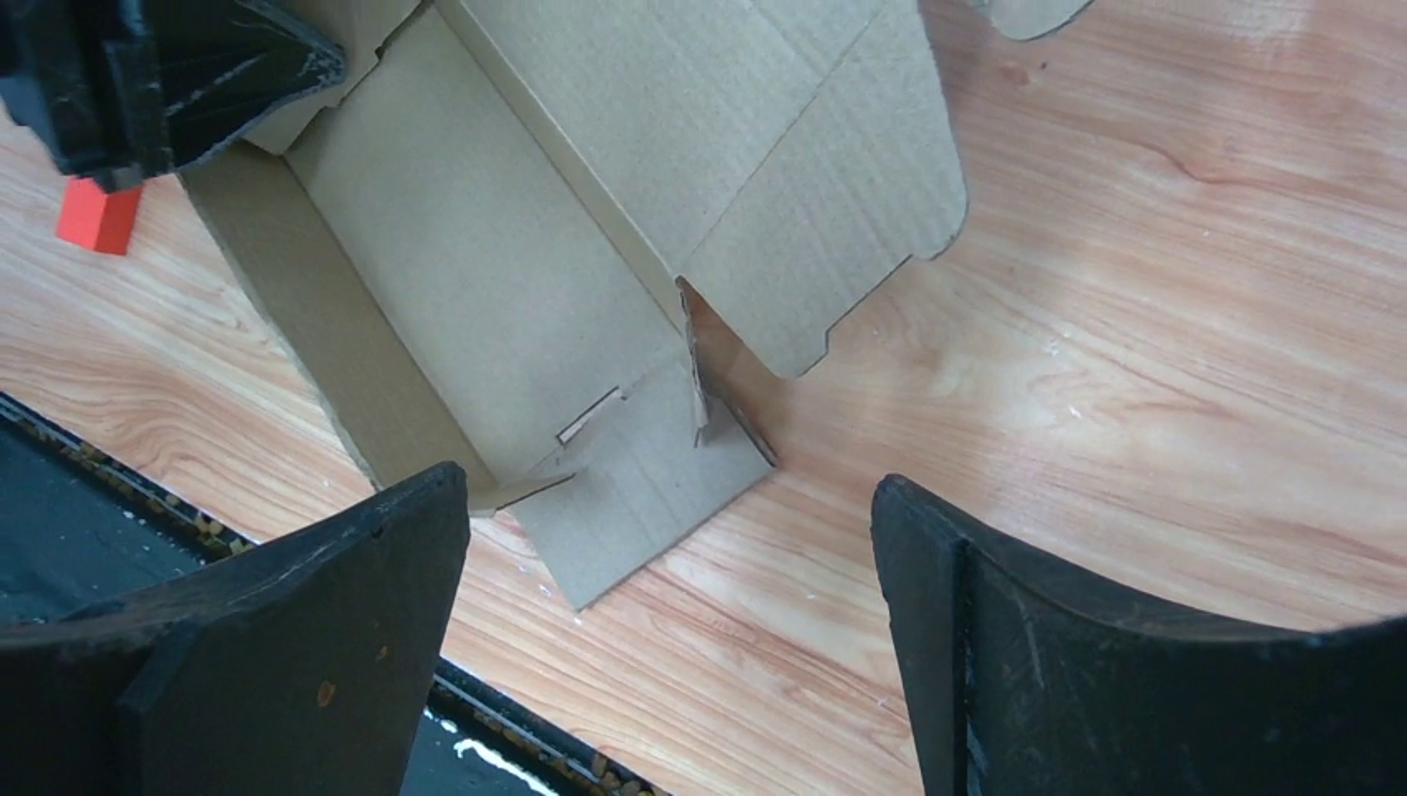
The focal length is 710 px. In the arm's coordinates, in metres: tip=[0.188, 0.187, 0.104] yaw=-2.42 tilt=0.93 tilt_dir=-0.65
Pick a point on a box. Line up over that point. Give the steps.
Box: pixel (515, 241)
Going straight down, the gripper lands at: (750, 455)
Offset right in the picture ≈ -0.088 m
Offset up in the picture ≈ 0.077 m
Picture right, in the arm's axes = (cos(yaw), sin(yaw)) = (cos(-2.42), sin(-2.42)) = (-0.751, -0.661)
Picture up, in the arm's axes = (-sin(yaw), cos(yaw)) = (0.661, -0.751)
Move = offset right · picture right + offset up · picture up = -0.088 · (-0.751, -0.661) + 0.077 · (0.661, -0.751) = (0.117, 0.000) m
New position = tip + move = (0.188, 0.187) + (0.117, 0.000) = (0.305, 0.187) m
Length of the move = √(0.117² + 0.000²) = 0.117 m
Lined up to begin with (within 0.02 m)? 0.117 ≥ 0.02, so no
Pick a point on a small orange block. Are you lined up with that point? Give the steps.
Small orange block: pixel (95, 214)
Going straight down, the gripper lands at: (750, 455)
Offset right in the picture ≈ -0.280 m
Offset up in the picture ≈ 0.100 m
Picture right, in the arm's axes = (cos(yaw), sin(yaw)) = (cos(-2.42), sin(-2.42)) = (-0.751, -0.661)
Picture up, in the arm's axes = (-sin(yaw), cos(yaw)) = (0.661, -0.751)
Move = offset right · picture right + offset up · picture up = -0.280 · (-0.751, -0.661) + 0.100 · (0.661, -0.751) = (0.276, 0.110) m
New position = tip + move = (0.188, 0.187) + (0.276, 0.110) = (0.464, 0.297) m
Length of the move = √(0.276² + 0.110²) = 0.297 m
Lined up (within 0.02 m)? 0.297 ≥ 0.02, so no
